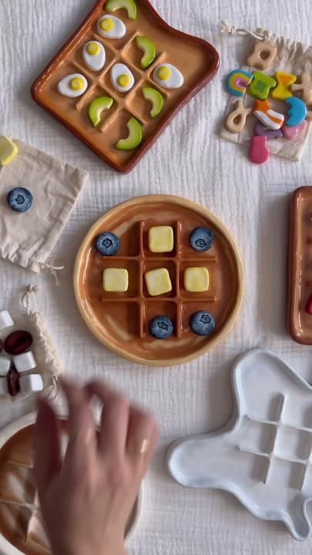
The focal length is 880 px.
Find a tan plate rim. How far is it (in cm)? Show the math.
Location: (186, 205)
Endpoints: (142, 196), (182, 362)
Size in pixels = √((182 − 142)² + (362 − 196)²) = 171 px
Real size ≈ 15.0 cm
Distance from the camera = focal length × real size / size in pixels = 880 × 15.0 / 171 = 77.2 cm
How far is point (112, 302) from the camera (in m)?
0.78
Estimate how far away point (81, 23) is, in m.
0.78
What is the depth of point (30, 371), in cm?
77.6
